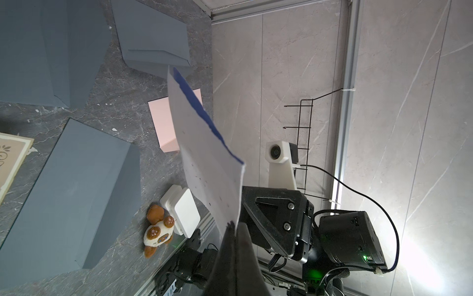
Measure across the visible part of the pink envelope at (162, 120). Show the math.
Actual size ≈ 13.3 cm
Endpoints: (158, 99), (169, 151)
Size in the image = √((169 − 158)² + (151 − 99)²) = 53 px
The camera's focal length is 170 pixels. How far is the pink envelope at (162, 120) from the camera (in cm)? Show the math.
Depth = focal length × actual size / size in the image = 170 × 13.3 / 53 = 42.7 cm
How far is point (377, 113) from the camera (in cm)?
53.2
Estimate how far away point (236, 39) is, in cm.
67.4
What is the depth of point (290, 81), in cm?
62.1
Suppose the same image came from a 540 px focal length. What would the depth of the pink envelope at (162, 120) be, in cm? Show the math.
Depth = focal length × actual size / size in the image = 540 × 13.3 / 53 = 135.5 cm
